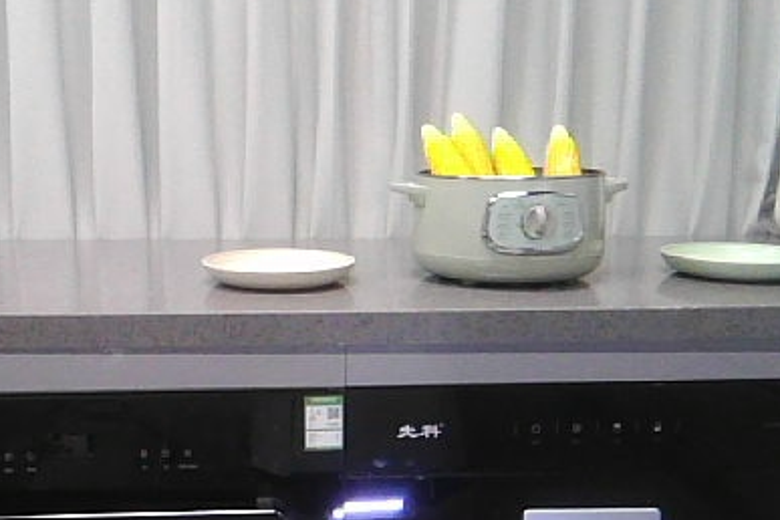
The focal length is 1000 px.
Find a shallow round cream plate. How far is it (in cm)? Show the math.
Location: (277, 267)
Opposite edges: (204, 270), (351, 270)
Span in the image = 351 - 204 = 147 px
Physical span ≈ 18.6 cm
Depth = focal length · physical span / span in the image = 1000 · 18.6 / 147 = 126.5 cm
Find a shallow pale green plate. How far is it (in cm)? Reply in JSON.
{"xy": [740, 263], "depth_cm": 124.2}
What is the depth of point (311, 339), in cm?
110.9
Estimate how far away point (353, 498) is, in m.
1.163
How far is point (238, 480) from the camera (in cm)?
115.2
